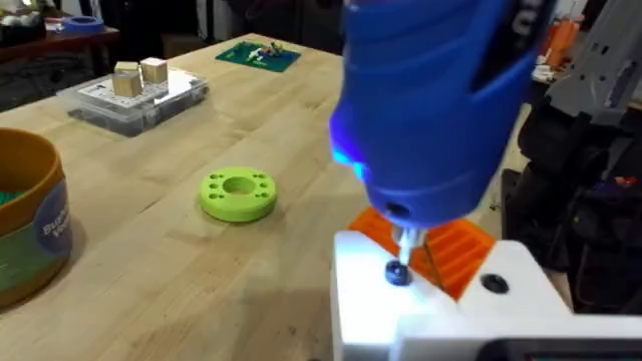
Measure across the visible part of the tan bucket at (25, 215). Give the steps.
Actual size: about 13.2 cm
Edge pixels: (36, 134), (36, 292)
Size in the image = 292 - 134 = 158 px
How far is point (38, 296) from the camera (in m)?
0.30
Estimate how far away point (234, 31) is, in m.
2.09
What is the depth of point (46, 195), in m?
0.27
